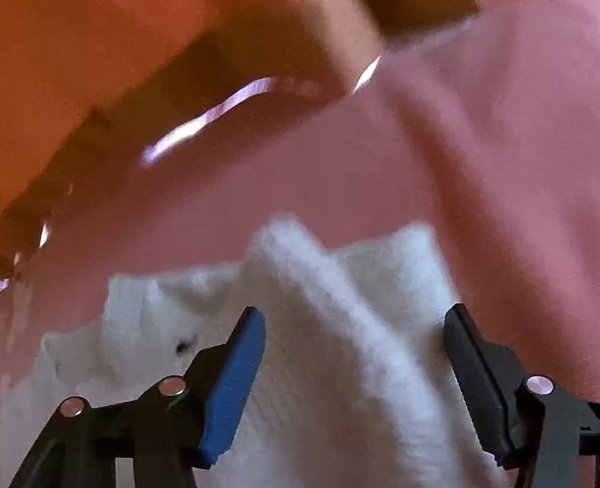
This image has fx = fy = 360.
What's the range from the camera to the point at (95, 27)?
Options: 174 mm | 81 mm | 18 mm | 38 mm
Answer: 174 mm
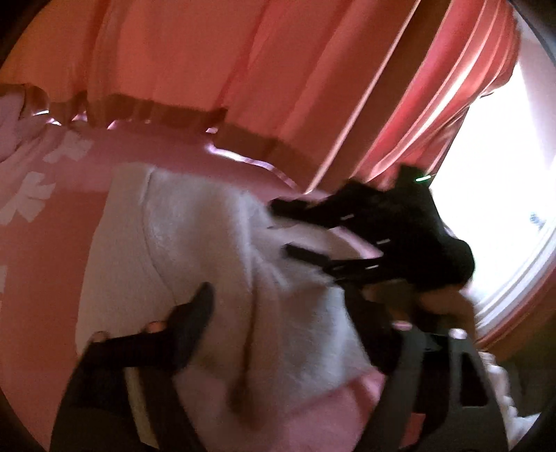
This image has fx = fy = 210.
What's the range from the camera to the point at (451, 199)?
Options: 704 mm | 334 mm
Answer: 704 mm
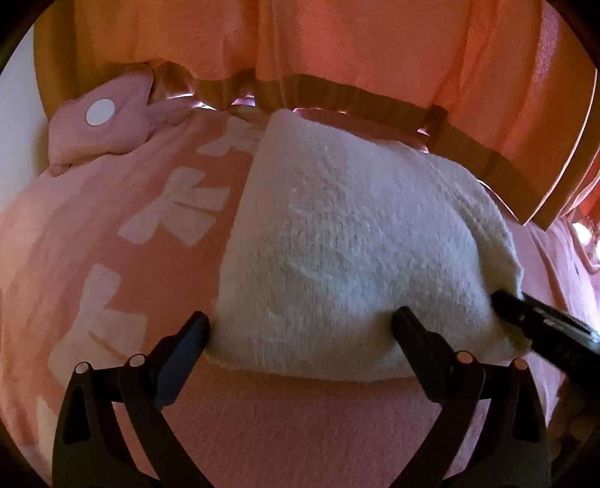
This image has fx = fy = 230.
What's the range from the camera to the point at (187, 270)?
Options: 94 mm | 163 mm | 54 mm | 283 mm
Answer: 163 mm
